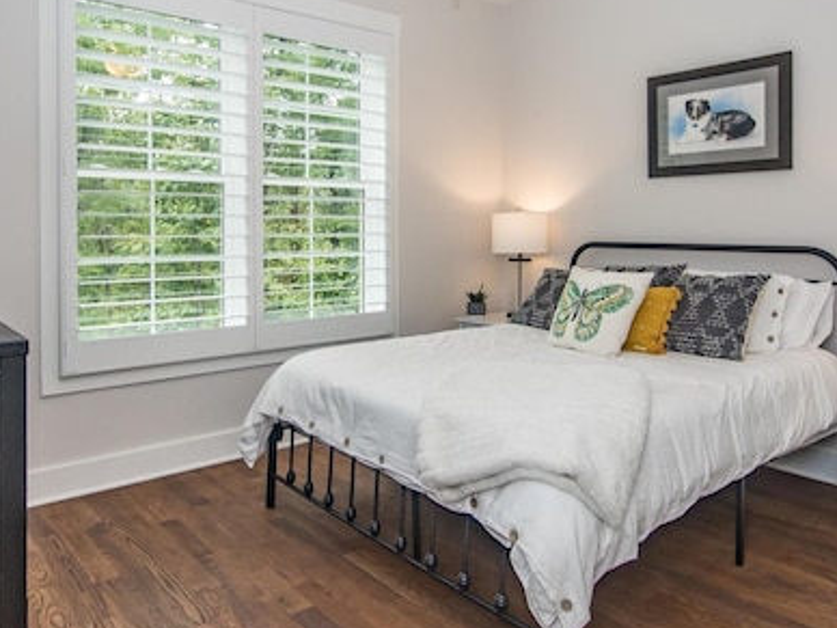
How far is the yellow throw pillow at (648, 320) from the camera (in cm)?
318.2
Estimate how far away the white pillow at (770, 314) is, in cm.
322.3
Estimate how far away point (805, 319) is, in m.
3.258
